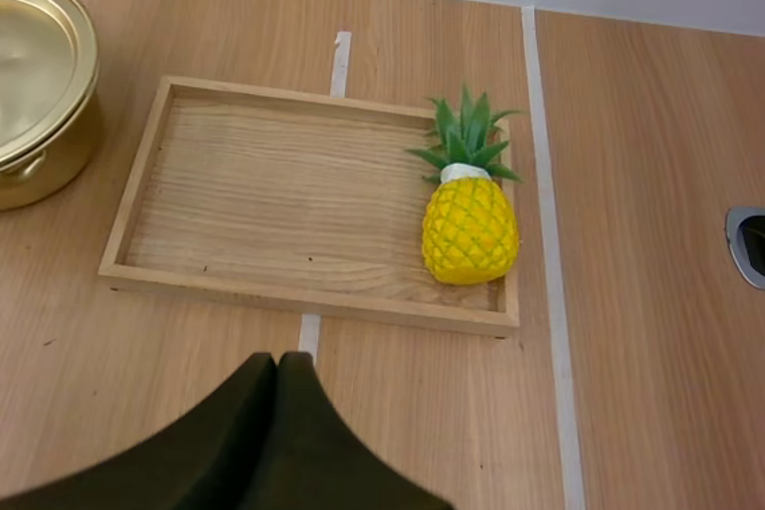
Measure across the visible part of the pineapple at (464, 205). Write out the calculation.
Actual span ≈ 12.7 cm
Opposite edges: (462, 94), (466, 283)
Apparent span = sqrt((466 - 462)^2 + (283 - 94)^2) = 189 px
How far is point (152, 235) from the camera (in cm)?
34.6
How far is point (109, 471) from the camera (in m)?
0.061
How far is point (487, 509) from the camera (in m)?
0.298
